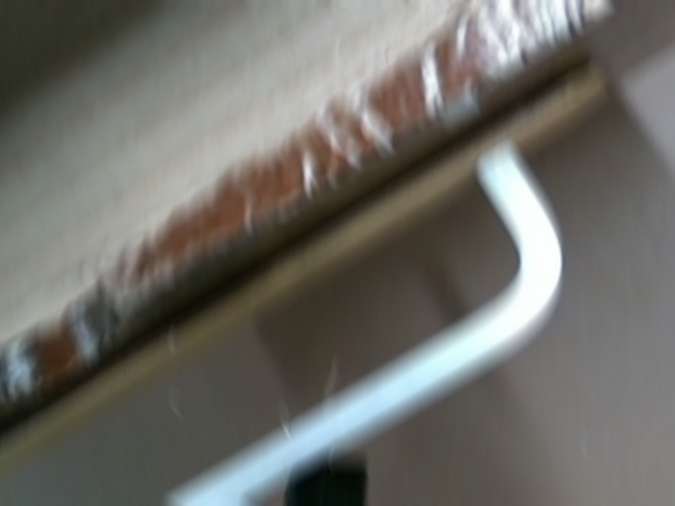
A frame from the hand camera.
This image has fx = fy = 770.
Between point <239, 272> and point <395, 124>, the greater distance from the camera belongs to point <239, 272>.
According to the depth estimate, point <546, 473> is 28.0 centimetres from the camera.
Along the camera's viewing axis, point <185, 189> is 20.7 centimetres out.
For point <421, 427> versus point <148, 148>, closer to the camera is point <148, 148>.
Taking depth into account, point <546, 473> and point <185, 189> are 16.9 centimetres apart.
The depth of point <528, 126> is 13.4 centimetres.
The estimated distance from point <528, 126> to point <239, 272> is 5.6 centimetres.
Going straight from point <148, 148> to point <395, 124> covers 12.0 centimetres.
